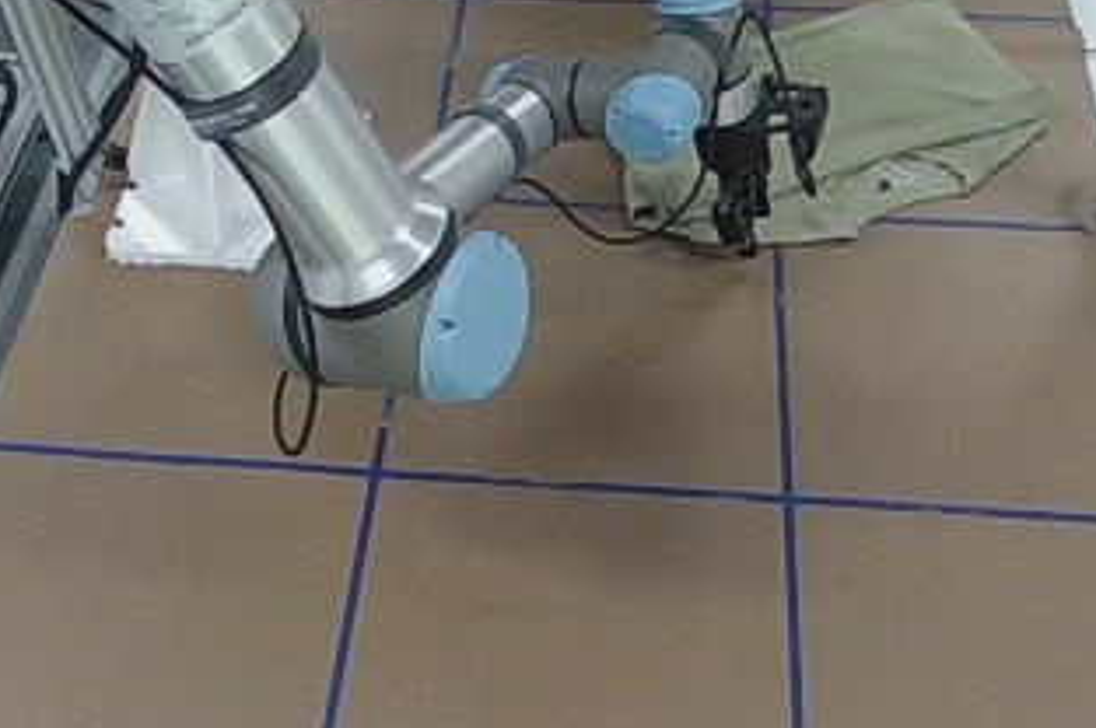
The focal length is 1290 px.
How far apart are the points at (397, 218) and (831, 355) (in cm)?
65.5
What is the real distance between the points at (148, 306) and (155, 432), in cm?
18.2
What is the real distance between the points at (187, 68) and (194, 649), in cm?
57.7
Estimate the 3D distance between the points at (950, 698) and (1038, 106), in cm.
82.1
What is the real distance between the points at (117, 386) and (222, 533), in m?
0.228
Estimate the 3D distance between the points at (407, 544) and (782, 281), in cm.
51.8
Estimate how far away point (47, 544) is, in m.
1.209
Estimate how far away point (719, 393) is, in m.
1.316
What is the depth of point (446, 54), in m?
1.649
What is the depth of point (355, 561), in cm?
119.7
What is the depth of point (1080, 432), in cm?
129.3
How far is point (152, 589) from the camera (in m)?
1.180
